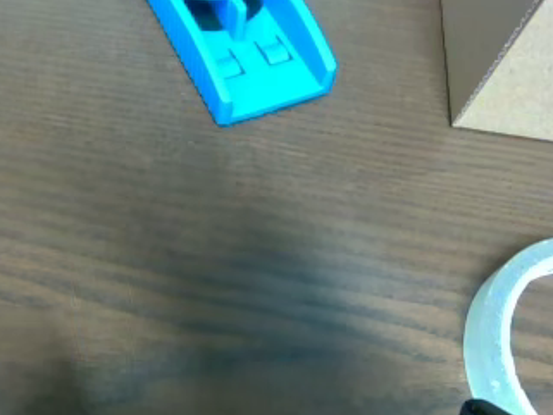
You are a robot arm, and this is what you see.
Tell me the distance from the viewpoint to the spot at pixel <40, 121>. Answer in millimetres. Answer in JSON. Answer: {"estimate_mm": 212}
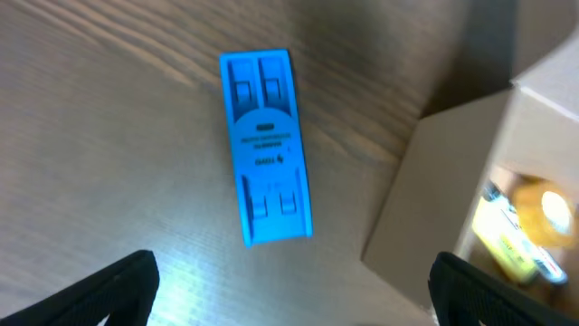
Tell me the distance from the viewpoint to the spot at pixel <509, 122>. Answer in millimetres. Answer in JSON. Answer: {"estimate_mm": 156}
